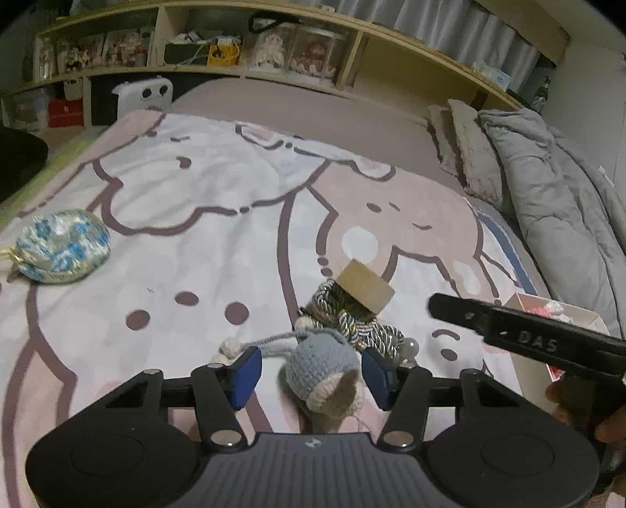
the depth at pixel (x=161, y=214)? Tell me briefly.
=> Pixel (x=161, y=214) is at a depth of 27.5 cm.
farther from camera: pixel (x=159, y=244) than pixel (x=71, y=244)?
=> Yes
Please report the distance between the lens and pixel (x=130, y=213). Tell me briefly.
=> The camera is separated from pixel (x=130, y=213) by 26.0 cm.
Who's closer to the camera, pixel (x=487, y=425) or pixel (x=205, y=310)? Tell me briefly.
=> Pixel (x=487, y=425) and pixel (x=205, y=310) differ in depth, and the closer of them is pixel (x=487, y=425).
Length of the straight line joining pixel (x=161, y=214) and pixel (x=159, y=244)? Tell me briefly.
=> Taking depth into account, pixel (x=161, y=214) and pixel (x=159, y=244) are 4.7 cm apart.
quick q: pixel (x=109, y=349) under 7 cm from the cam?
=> No
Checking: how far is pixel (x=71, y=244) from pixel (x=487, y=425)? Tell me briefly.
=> The vector from pixel (x=71, y=244) to pixel (x=487, y=425) has a length of 28.0 cm.
